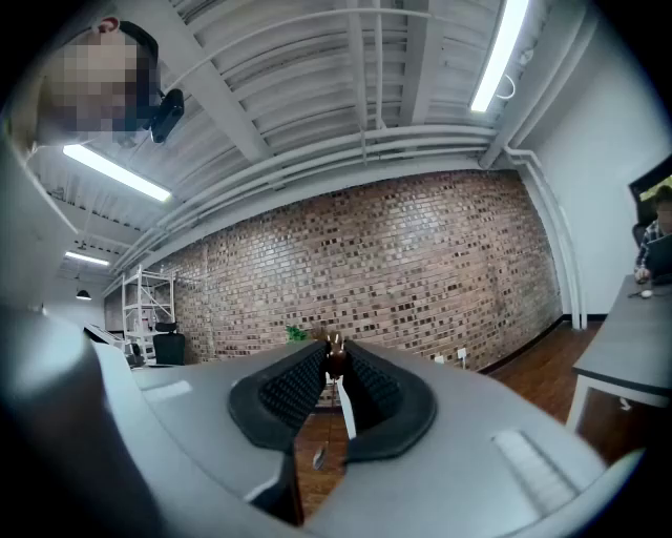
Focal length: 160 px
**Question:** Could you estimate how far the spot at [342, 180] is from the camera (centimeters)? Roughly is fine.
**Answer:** 173 cm.

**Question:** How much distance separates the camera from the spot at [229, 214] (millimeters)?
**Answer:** 1935 mm.

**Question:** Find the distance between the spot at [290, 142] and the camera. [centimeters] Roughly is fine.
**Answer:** 154 cm.

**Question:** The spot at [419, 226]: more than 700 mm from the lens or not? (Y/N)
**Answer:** Y.

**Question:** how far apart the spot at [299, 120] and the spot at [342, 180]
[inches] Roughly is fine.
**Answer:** 32 in.

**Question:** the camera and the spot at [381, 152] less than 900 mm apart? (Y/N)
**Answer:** N.

